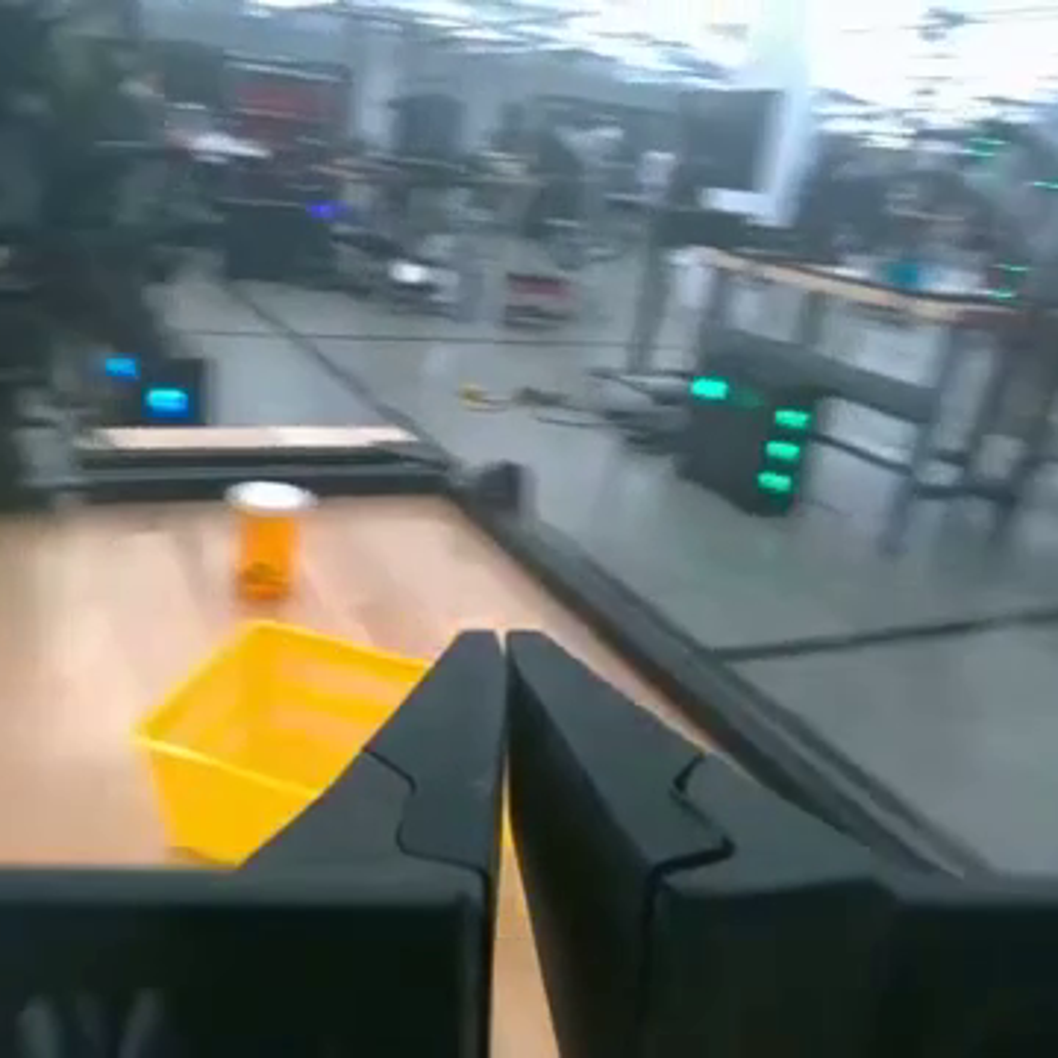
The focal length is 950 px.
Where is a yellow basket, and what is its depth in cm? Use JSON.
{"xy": [260, 730], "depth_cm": 46.2}
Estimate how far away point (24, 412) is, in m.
0.70
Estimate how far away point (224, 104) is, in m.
4.29
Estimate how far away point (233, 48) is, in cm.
421.7
